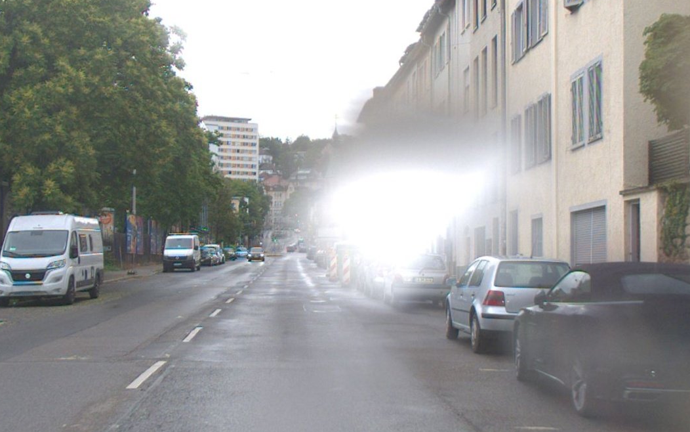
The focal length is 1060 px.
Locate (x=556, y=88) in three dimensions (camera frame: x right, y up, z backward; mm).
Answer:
(5961, 3417, -30261)

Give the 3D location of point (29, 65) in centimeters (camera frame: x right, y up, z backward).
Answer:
(-1239, 561, -4137)

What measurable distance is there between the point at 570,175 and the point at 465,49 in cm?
1799

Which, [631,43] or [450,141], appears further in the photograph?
[450,141]

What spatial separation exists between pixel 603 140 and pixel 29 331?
14273mm

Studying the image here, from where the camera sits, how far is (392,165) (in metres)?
77.1

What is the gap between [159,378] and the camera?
12101mm

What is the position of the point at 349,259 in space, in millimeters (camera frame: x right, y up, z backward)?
(159, -1719, -43648)

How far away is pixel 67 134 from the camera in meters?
33.7

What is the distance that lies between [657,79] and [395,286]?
10227 millimetres

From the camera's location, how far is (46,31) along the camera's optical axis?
34.8 m

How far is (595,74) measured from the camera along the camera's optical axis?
26.5 meters

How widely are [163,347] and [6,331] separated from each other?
4.81 metres

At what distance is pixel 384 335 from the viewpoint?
1802cm

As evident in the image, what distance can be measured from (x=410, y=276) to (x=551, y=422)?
18801 millimetres

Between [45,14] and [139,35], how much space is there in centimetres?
573

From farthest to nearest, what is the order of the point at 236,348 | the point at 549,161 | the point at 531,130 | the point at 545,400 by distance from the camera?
the point at 531,130, the point at 549,161, the point at 236,348, the point at 545,400

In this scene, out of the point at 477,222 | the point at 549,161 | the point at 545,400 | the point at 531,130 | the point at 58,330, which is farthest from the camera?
the point at 477,222

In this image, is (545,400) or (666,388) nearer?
(666,388)

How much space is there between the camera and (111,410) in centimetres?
981

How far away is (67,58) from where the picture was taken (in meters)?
34.6

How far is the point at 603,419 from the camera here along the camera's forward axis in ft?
31.7

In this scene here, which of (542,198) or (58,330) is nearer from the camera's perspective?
(58,330)
